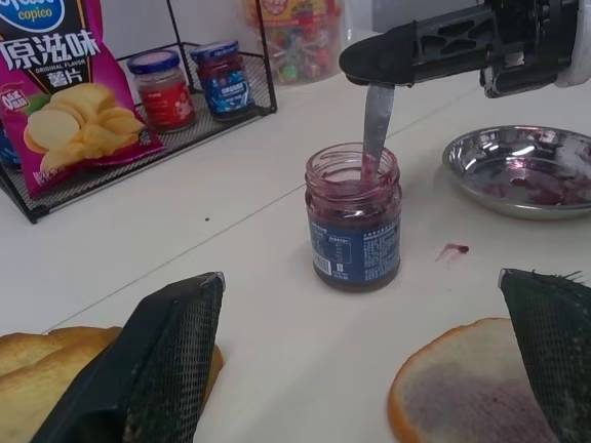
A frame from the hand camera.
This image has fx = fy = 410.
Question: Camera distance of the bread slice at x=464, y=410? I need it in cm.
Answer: Somewhere near 17.6 cm.

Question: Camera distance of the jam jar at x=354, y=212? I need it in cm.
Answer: Somewhere near 21.5 cm.

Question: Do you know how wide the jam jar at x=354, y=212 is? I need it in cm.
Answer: 5.1 cm wide.

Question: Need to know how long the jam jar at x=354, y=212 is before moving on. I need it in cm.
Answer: That's around 8.8 cm.

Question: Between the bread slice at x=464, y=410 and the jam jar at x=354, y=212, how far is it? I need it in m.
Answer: They're about 0.108 m apart.

